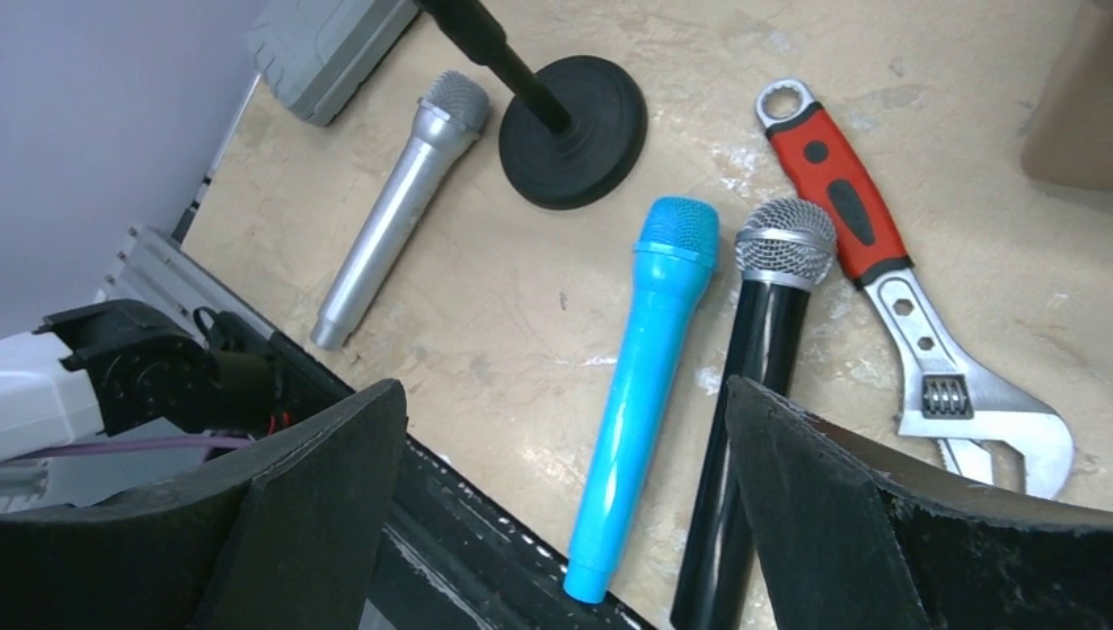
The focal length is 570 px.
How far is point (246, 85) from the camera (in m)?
0.626
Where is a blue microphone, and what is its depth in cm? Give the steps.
Location: (677, 243)
Endpoints: (565, 592), (692, 199)
Span in pixels = √((692 - 565)² + (592 - 199)²) = 413 px
Real span ≈ 23.3 cm
Distance from the camera = focal length × real span / span in pixels = 570 × 23.3 / 413 = 32.2 cm
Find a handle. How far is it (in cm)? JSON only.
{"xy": [817, 156], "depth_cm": 31.4}
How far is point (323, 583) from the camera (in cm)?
9.6
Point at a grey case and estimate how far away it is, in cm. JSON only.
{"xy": [318, 40], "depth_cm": 47.3}
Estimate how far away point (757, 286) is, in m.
0.292
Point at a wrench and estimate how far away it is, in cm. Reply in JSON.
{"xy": [967, 407], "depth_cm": 26.7}
